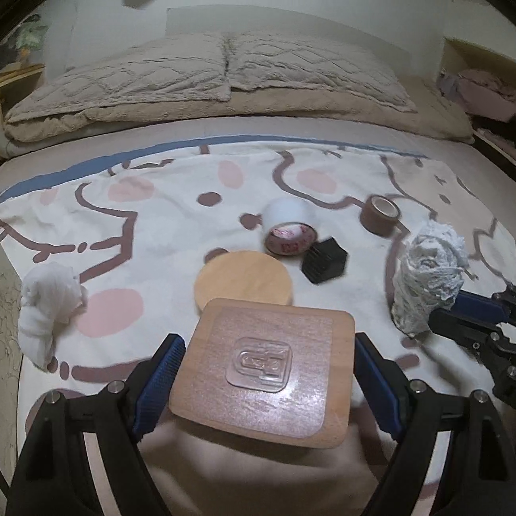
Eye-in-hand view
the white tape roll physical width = 3.9 centimeters
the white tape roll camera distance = 17.9 centimeters
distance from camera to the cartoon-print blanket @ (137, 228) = 20.8 centimeters
